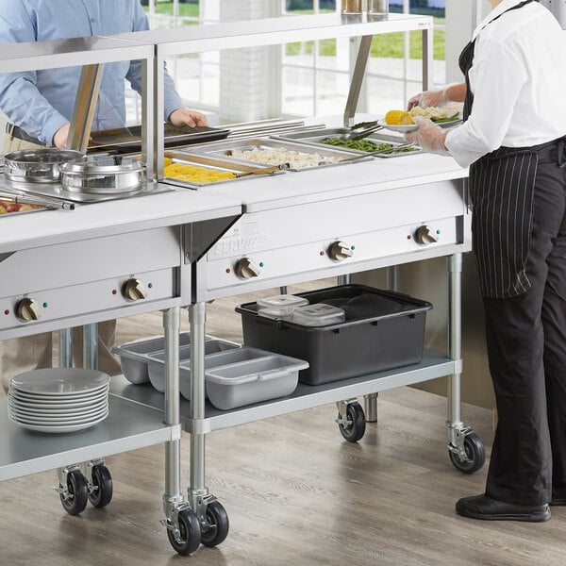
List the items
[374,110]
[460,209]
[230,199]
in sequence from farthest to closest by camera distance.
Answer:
[374,110] → [460,209] → [230,199]

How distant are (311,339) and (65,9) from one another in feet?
5.27

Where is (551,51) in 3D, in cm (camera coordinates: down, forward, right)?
(-60, 520, 70)

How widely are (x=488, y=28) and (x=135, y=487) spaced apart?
1.86 metres

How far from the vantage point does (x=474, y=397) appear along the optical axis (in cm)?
685

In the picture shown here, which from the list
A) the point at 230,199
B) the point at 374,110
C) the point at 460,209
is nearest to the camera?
the point at 230,199

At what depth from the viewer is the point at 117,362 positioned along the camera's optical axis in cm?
721

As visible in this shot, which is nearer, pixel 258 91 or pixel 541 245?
pixel 541 245

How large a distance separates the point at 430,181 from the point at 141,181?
0.94 meters

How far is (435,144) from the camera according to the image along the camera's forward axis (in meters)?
5.46

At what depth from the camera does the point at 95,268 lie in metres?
4.76

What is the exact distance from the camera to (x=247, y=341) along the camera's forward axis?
20.4 ft

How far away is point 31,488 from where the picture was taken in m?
6.10

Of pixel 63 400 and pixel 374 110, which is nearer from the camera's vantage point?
pixel 63 400

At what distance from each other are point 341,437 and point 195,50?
198 cm

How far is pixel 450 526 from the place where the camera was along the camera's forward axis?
5626 millimetres

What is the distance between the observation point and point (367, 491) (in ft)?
19.8

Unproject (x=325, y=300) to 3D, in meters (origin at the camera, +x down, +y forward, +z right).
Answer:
(0.06, 6.53, 0.14)

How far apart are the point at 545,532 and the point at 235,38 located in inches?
63.8

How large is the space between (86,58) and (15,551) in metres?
1.35

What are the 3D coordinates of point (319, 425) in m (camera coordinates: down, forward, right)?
(0.50, 7.05, 0.13)

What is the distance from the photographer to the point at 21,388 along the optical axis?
17.1 feet
